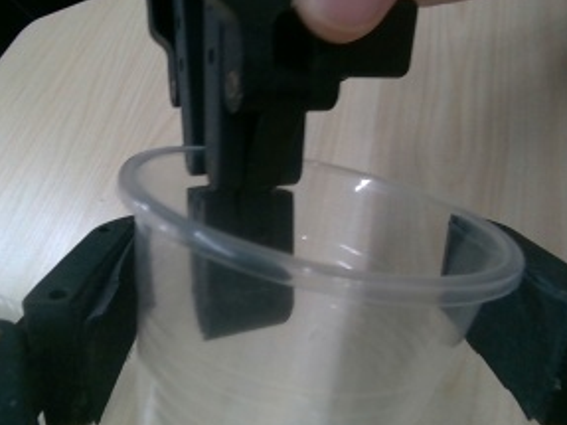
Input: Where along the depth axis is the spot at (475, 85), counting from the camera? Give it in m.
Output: 0.212
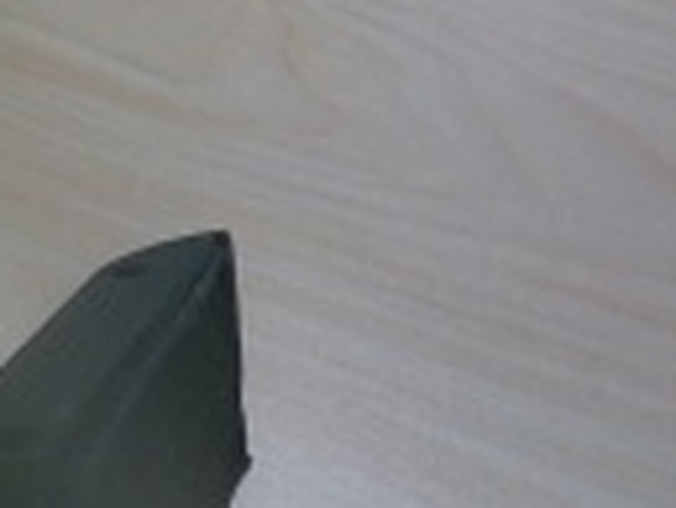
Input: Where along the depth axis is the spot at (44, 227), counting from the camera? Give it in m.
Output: 0.204
